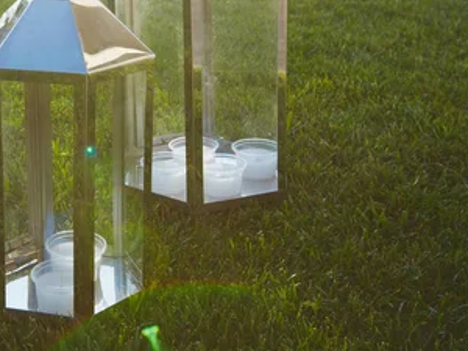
Depth comparison of the tall silver lantern at (x=208, y=24) and the candle inside lantern at (x=67, y=250): the farther is the tall silver lantern.
The vector from the tall silver lantern at (x=208, y=24) to the candle inside lantern at (x=67, y=250) has a length of 0.50 meters.
Lengthwise, the candle inside lantern at (x=67, y=250) comes in at around 0.08 meters.
